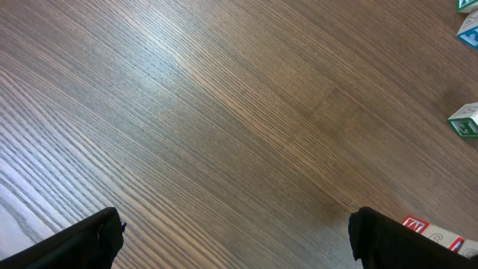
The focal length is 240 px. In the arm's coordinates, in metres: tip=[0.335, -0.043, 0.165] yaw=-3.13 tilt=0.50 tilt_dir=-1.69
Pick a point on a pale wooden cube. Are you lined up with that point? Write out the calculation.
Pale wooden cube: pixel (464, 119)
Going straight down, the gripper lands at: (228, 171)
Error right in the image ≈ 0.266 m
Error up in the image ≈ 0.061 m
Image right, in the arm's axes = (cos(yaw), sin(yaw)) = (cos(-3.13), sin(-3.13)) = (-1.000, -0.012)
Image up, in the arm's axes = (-sin(yaw), cos(yaw)) = (0.012, -1.000)
Move = error right * image right + error up * image up = 0.266 * (-1.000, -0.012) + 0.061 * (0.012, -1.000) = (-0.265, -0.064) m
New position = tip + move = (0.335, -0.043) + (-0.265, -0.064) = (0.070, -0.107) m
Distance to move = sqrt((-0.265)^2 + (-0.064)^2) = 0.273 m
Lined up (within 0.02 m)? 0.273 >= 0.02, so no
